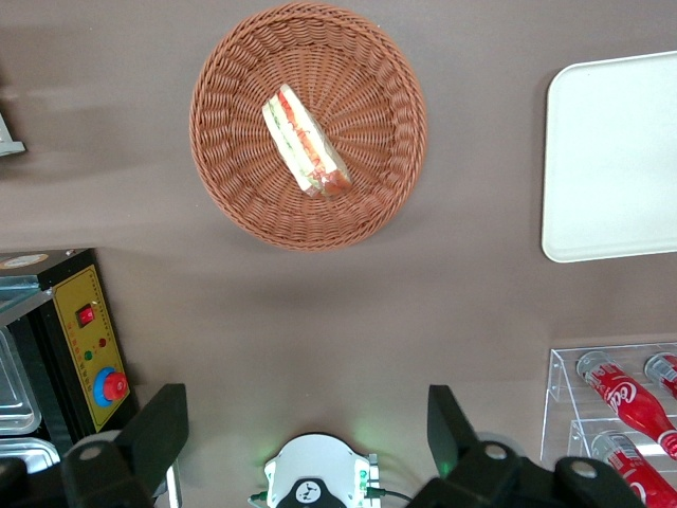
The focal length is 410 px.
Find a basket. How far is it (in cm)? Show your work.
Pixel: (233, 191)
Edge pixels: (189, 126), (425, 126)
Size in pixels = 425 - 189 = 236 px
True size ≈ 28.9 cm
Depth = focal length × true size / size in pixels = 410 × 28.9 / 236 = 50.2 cm
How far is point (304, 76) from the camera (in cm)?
51.8
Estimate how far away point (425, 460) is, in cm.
73.5
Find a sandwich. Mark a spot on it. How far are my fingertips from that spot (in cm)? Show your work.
Where the fingertips would meet: at (311, 391), depth ≈ 16.3 cm
Sandwich: at (305, 141), depth ≈ 46.4 cm
Forward = object depth - fingertip depth = 46.4 - 16.3 = 30.1 cm
Right of the fingertips ≈ -2.9 cm
Down from the fingertips ≈ -18.6 cm
Distance = √(forward² + right² + down²) = √(30.1² + (-2.9)² + (-18.6)²) = 35.5 cm
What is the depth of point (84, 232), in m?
0.61
